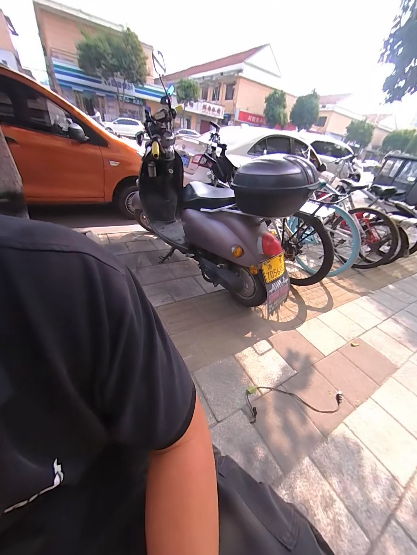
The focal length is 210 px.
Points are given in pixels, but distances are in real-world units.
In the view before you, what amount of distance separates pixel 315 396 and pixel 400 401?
429 millimetres

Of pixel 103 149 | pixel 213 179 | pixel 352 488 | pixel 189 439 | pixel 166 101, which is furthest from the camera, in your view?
pixel 103 149

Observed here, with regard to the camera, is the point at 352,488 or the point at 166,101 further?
the point at 166,101

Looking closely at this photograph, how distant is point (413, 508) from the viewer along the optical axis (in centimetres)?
70.7

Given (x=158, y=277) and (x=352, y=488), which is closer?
(x=352, y=488)

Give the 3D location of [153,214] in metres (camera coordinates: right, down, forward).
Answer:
(-0.490, -0.561, 1.852)

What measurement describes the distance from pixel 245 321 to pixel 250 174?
0.86 meters

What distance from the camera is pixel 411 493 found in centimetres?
73.7

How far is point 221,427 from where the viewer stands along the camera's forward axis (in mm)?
841

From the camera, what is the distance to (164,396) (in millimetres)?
228

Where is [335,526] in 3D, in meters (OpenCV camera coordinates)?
(0.395, 0.776, 0.649)

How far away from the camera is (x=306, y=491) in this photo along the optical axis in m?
0.71

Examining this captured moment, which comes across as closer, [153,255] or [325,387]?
[325,387]

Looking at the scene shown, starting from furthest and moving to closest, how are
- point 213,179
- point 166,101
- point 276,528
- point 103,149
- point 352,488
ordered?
1. point 103,149
2. point 213,179
3. point 166,101
4. point 352,488
5. point 276,528

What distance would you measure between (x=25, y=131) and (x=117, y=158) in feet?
2.48

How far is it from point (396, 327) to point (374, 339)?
0.917ft

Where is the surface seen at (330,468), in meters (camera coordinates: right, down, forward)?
(0.451, 0.706, 0.768)

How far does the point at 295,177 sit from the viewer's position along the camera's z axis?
2.620 ft

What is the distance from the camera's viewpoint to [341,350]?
1245 millimetres

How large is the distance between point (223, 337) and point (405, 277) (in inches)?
84.95

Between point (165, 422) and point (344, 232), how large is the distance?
7.744 feet

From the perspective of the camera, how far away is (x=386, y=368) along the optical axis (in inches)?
46.04

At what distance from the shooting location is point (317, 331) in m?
1.33
